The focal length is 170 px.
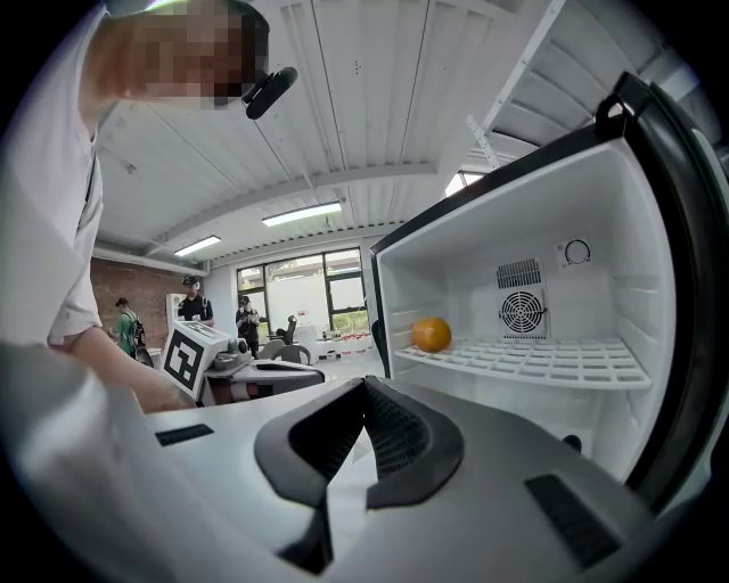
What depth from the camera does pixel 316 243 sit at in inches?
140.07

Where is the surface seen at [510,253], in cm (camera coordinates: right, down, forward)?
(29.2, -7.7, 28.1)

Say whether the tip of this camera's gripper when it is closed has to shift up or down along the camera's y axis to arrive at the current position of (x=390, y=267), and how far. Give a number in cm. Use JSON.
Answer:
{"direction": "up", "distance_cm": 10.2}

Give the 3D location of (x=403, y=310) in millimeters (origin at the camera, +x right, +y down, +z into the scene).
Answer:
(78, 39, 344)

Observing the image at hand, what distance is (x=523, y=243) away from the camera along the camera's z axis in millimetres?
255

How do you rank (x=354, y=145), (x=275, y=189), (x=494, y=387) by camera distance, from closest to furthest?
1. (x=494, y=387)
2. (x=354, y=145)
3. (x=275, y=189)

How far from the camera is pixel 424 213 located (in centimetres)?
22.4

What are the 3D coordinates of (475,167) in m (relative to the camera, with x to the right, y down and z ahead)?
(2.991, -3.356, 3.596)

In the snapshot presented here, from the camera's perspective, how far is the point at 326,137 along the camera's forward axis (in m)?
1.431

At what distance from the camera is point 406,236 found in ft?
0.859

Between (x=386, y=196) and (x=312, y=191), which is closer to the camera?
(x=312, y=191)

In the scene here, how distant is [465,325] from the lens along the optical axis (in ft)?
1.245

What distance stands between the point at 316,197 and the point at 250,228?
1.559 m

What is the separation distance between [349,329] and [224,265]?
3.391m

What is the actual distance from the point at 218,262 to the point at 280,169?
3211 millimetres

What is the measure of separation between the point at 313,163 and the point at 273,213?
4.167 feet

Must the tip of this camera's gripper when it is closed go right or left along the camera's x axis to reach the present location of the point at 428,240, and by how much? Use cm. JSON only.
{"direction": "right", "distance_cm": 10.8}

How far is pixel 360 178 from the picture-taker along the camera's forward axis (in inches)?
77.79

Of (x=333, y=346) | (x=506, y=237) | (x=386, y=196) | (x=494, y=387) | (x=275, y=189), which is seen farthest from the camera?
(x=333, y=346)

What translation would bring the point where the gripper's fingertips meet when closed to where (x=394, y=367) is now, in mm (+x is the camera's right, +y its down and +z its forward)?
(65, 96, 212)

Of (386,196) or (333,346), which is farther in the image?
(333,346)

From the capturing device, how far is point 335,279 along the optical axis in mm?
3593

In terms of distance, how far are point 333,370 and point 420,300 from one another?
282.9 centimetres

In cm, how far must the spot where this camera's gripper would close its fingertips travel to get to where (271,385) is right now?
11.6

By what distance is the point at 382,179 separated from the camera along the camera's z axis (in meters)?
2.017

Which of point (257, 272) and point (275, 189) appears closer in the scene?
point (275, 189)

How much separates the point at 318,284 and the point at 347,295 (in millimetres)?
679
